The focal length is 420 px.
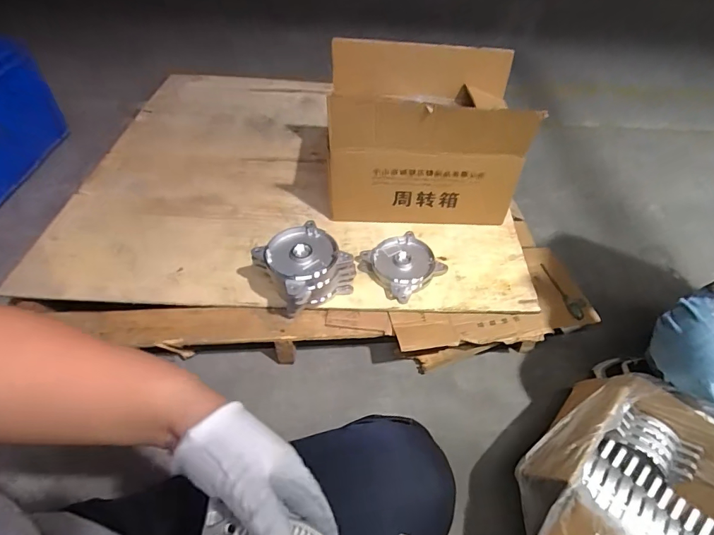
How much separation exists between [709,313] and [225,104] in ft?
4.405

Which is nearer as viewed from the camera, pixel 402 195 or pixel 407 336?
pixel 407 336

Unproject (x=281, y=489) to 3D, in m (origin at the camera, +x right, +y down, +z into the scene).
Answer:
(-0.052, 0.155, 0.305)

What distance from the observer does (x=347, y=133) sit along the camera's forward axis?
847mm

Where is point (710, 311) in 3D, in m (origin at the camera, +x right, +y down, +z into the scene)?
(0.487, 0.060, 0.537)

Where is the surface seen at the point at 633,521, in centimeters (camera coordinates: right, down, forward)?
(40.2, 36.9, 57.7)

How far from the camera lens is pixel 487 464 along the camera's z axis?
0.747 metres

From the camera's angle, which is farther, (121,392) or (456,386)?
(456,386)

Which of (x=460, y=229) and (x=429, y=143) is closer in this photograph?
(x=429, y=143)

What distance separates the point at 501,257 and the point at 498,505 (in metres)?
0.500

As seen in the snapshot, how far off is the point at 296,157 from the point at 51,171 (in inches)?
26.52

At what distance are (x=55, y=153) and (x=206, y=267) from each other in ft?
2.439

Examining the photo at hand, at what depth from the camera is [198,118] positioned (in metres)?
1.353

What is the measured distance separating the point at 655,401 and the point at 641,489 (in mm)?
135

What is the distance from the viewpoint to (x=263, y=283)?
0.901 meters

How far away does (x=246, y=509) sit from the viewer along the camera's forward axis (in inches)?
10.66

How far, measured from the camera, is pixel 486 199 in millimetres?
952

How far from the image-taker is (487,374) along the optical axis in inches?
34.49

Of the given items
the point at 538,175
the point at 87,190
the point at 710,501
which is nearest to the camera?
the point at 710,501

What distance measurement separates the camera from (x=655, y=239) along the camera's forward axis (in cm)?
114.0

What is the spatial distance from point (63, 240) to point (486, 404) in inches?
37.75

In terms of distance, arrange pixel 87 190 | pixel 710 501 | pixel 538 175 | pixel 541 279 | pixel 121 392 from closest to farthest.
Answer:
1. pixel 121 392
2. pixel 710 501
3. pixel 541 279
4. pixel 87 190
5. pixel 538 175

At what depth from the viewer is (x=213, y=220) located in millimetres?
1038
